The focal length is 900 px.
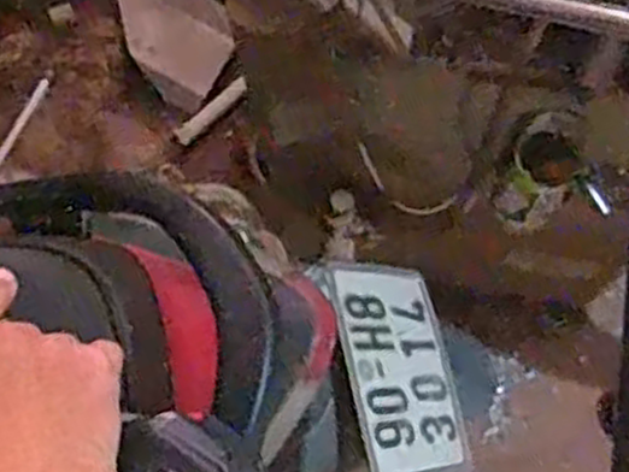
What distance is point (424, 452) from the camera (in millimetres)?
762

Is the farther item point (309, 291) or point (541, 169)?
point (541, 169)

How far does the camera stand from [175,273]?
566 mm

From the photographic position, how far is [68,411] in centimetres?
39.9

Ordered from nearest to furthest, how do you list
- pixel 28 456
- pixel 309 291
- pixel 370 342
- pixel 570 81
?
pixel 28 456, pixel 309 291, pixel 570 81, pixel 370 342

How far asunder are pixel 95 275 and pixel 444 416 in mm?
373

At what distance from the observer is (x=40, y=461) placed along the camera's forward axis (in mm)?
382

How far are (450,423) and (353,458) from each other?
0.398 ft

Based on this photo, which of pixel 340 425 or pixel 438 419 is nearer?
pixel 340 425

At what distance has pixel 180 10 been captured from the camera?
4.684 ft

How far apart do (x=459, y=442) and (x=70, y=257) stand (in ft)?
1.350

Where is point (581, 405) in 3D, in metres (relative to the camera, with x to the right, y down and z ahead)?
(0.400, 0.254, 1.335)

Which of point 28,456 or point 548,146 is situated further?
point 548,146

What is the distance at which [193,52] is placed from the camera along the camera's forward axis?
4.768 feet

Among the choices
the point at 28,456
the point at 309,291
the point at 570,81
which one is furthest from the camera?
the point at 570,81

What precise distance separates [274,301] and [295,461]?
202 millimetres

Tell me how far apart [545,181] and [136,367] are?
416 millimetres

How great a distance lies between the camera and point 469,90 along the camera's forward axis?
749mm

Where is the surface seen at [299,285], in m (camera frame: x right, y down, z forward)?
(-0.009, 0.031, 0.570)

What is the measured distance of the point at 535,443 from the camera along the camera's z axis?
135.3cm

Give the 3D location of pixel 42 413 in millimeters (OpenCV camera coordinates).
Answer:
(-116, 76, 394)

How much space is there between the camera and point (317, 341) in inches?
21.98

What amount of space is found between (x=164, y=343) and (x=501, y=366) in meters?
0.878
